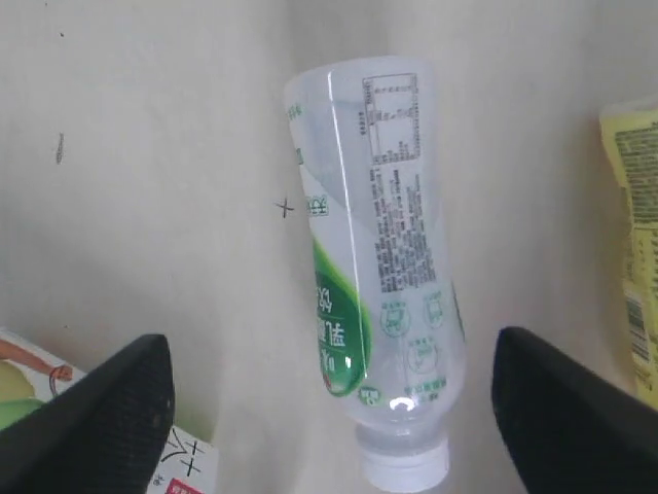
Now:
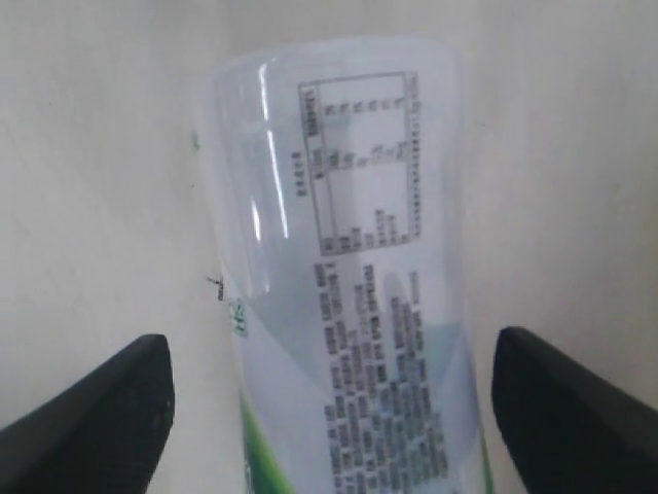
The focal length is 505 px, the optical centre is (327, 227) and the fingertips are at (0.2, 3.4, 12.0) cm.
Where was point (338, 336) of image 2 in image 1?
[381, 207]
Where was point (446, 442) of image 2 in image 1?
[434, 264]
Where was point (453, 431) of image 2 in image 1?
[439, 261]
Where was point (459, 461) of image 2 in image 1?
[440, 275]
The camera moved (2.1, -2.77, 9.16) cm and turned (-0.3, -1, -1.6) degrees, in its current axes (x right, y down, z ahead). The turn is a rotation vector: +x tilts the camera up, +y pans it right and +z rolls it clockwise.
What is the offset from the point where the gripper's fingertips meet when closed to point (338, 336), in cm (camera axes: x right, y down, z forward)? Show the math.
In image 1: (381, 207)
Lens distortion: small
Without the rotation = (381, 207) rotated by (0.3, 1, 1.6) degrees = (391, 206)
Parallax in y = 206 − 336 = -130 px
Pixels from centre = 206 − 227 = -21 px
Depth = (focal length × move down − pixels from centre × move ahead) ÷ parallax = (505 × (-2.77) − (-21) × 9.16) ÷ (-130) = (-1398.85 − (-192.36)) ÷ (-130) = -1206.49 ÷ (-130) = 9.3 cm
Right of the camera = (x − centre x) × depth ÷ focal length = (338 − 327) × 9.3 ÷ 505 = 0.2 cm
Down from the camera = (y − centre y) × depth ÷ focal length = (336 − 227) × 9.3 ÷ 505 = 2.0 cm
Offset = (right, down, depth) − fingertips = (0.2, 2.0, 9.3) − (0.2, 3.4, 12.0) = (0.0, -1.4, -2.7) cm
Between the fingers? no
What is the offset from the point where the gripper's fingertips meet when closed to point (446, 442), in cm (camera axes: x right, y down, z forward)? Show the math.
In image 1: (434, 264)
Lens distortion: small
Without the rotation = (434, 264) rotated by (0.3, 1, 1.6) degrees = (442, 265)
Parallax in y = 265 − 442 = -177 px
Pixels from centre = 265 − 227 = 38 px
Depth = (focal length × move down − pixels from centre × move ahead) ÷ parallax = (505 × (-2.77) − 38 × 9.16) ÷ (-177) = (-1398.85 − 348.08) ÷ (-177) = -1746.93 ÷ (-177) = 9.9 cm
Right of the camera = (x − centre x) × depth ÷ focal length = (446 − 327) × 9.9 ÷ 505 = 2.3 cm
Down from the camera = (y − centre y) × depth ÷ focal length = (442 − 227) × 9.9 ÷ 505 = 4.2 cm
Offset = (right, down, depth) − fingertips = (2.3, 4.2, 9.9) − (0.2, 3.4, 12.0) = (2.1, 0.8, -2.1) cm
Between the fingers? maybe
